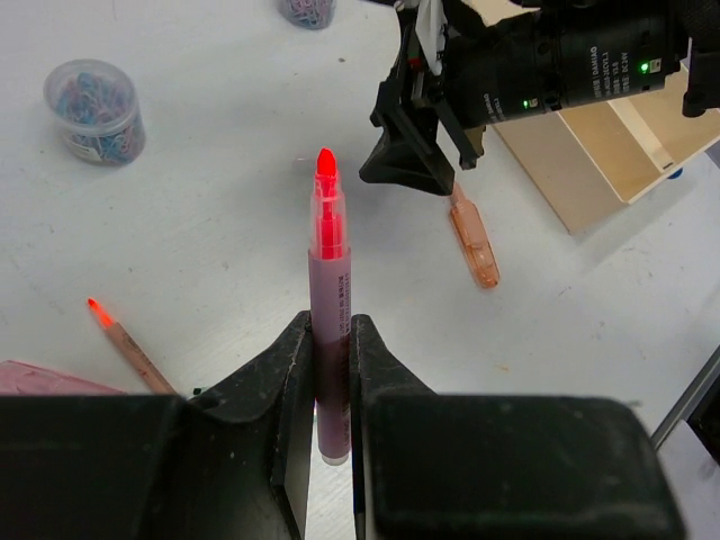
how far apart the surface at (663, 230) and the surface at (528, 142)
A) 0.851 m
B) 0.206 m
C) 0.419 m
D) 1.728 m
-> B)
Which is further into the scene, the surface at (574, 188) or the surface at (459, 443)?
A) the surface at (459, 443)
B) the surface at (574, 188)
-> B)
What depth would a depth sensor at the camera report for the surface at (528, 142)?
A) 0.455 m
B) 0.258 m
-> A)
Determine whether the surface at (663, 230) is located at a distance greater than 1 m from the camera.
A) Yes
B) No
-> B)
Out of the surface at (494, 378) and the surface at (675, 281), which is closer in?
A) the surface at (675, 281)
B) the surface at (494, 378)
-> B)
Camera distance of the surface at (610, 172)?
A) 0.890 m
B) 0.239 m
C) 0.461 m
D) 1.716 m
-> C)
